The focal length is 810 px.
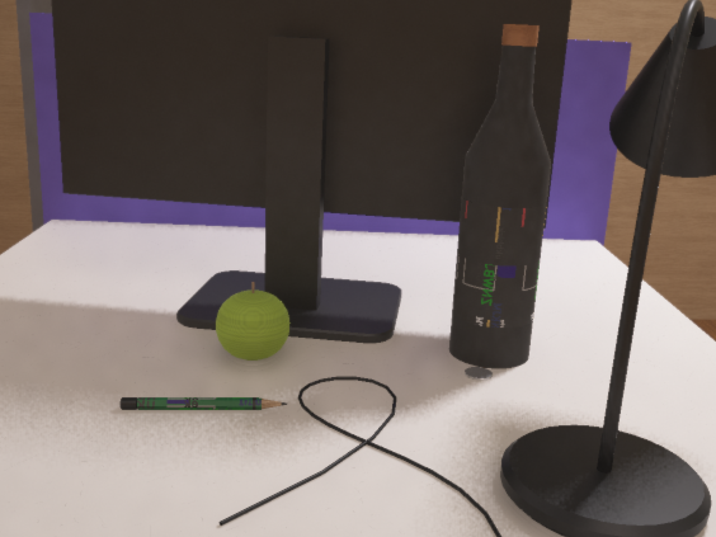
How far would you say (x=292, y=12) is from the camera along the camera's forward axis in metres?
0.779

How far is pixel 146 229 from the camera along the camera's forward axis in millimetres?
1158

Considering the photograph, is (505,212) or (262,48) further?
(262,48)

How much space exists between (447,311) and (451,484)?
35.3cm

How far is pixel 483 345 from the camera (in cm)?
73.3

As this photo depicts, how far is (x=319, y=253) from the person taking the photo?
2.698ft

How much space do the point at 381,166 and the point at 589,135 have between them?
481 mm

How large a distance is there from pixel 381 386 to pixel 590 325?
287 mm

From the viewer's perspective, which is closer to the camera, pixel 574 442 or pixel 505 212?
pixel 574 442

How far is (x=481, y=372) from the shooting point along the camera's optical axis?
722 mm

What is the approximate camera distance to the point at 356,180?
2.684ft

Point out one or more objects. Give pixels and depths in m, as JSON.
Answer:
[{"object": "monitor", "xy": [300, 59], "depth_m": 0.764}, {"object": "pencil", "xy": [197, 404], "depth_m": 0.629}, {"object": "bottle", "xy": [502, 218], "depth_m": 0.697}]

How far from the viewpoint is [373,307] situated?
0.851 m

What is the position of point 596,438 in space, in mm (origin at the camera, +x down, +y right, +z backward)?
(122, 171, -580)

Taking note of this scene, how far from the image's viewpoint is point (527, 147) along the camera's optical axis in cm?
68.7

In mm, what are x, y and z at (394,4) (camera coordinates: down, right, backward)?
(-250, 34, -765)

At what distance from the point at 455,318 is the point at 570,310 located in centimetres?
21.0
